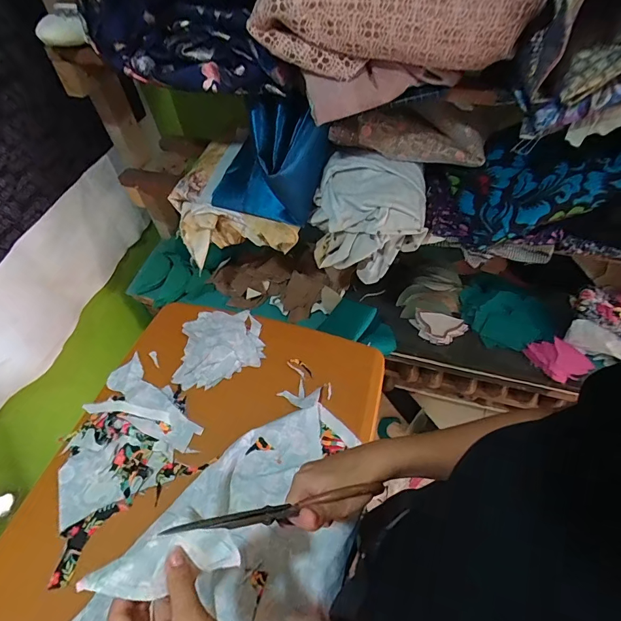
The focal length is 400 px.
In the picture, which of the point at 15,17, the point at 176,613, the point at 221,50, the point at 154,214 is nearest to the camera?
the point at 176,613

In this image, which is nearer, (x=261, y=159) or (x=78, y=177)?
(x=261, y=159)

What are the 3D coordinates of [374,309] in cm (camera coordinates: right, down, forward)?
(12.8, -0.2, 79.4)

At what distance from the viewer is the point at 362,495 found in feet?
1.149

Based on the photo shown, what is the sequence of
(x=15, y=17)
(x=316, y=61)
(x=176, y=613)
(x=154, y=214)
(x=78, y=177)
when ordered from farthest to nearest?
1. (x=154, y=214)
2. (x=78, y=177)
3. (x=15, y=17)
4. (x=316, y=61)
5. (x=176, y=613)

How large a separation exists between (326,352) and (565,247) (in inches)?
16.92

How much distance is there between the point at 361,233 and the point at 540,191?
27.0 centimetres

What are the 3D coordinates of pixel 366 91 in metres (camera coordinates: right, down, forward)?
(0.075, -0.296, 0.535)

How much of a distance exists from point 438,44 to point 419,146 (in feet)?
0.624

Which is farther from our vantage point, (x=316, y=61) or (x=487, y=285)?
(x=487, y=285)

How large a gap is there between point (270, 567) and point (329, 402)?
0.865 ft

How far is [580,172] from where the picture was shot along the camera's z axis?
0.586 metres

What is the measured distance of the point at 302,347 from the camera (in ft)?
2.428

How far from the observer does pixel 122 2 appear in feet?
1.716

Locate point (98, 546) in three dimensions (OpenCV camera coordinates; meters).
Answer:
(-0.301, 0.335, 0.563)

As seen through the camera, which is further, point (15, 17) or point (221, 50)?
point (15, 17)

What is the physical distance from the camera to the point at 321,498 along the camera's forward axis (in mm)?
342

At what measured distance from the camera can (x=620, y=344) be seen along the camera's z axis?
741 millimetres

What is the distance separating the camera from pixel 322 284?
92.8cm

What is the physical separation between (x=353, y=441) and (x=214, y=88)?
56.4 centimetres

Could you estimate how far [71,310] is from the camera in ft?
2.931

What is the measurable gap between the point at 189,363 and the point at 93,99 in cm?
56.4

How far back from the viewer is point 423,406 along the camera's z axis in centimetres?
133.8
